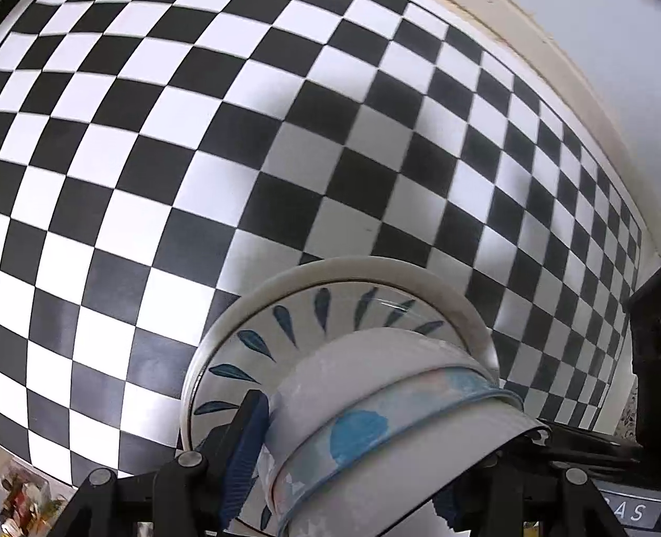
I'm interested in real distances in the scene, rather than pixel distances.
the spot at 99,238 to the spot at 180,341 straight line: 8.4 centimetres.
the spot at 421,361 to the spot at 148,368 straight line: 16.5 centimetres.
the spot at 325,59 to the spot at 511,107 straight line: 18.4 centimetres.
camera depth of the spot at 393,385: 9.3 centimetres.
farther item, the spot at 511,107 vs the spot at 421,361: The spot at 511,107.
